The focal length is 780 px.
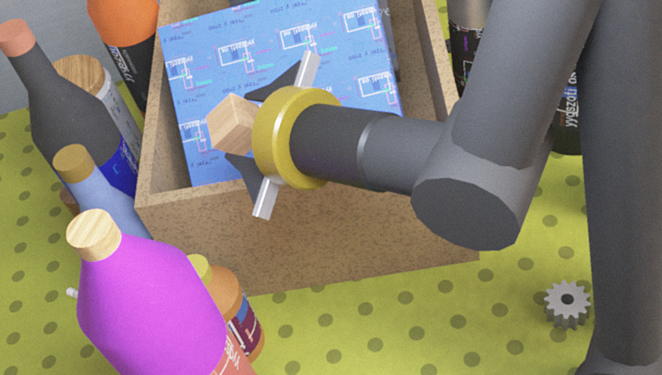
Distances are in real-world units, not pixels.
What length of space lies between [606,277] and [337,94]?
0.329 metres

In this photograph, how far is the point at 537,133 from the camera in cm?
38.0

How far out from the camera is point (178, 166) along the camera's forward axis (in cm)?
80.0

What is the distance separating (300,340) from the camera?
768 mm

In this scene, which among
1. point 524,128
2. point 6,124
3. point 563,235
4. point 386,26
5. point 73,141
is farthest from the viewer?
point 6,124

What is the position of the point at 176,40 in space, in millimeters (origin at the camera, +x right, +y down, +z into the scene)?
(-152, -144, 761)

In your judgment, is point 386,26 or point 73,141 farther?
point 386,26

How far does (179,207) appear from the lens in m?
0.692

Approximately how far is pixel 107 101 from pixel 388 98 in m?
0.352

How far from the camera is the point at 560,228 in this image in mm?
793

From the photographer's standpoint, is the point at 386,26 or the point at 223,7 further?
the point at 223,7

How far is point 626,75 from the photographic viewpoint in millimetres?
361

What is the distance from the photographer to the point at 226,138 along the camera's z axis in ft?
1.869

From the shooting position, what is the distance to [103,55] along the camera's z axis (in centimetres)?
137.2

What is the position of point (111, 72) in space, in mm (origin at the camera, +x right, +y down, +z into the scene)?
(-397, -208, 1401)

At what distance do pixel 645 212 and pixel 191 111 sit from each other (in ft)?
1.500

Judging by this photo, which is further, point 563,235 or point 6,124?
point 6,124

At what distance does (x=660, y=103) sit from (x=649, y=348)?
9.22 inches

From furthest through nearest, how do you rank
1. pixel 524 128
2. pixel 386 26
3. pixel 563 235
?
pixel 386 26 → pixel 563 235 → pixel 524 128

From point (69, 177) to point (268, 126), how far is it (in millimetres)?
236

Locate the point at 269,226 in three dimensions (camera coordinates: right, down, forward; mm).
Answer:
(-57, 37, 723)

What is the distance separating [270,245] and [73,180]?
19.3cm

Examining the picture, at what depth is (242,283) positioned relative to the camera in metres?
0.791
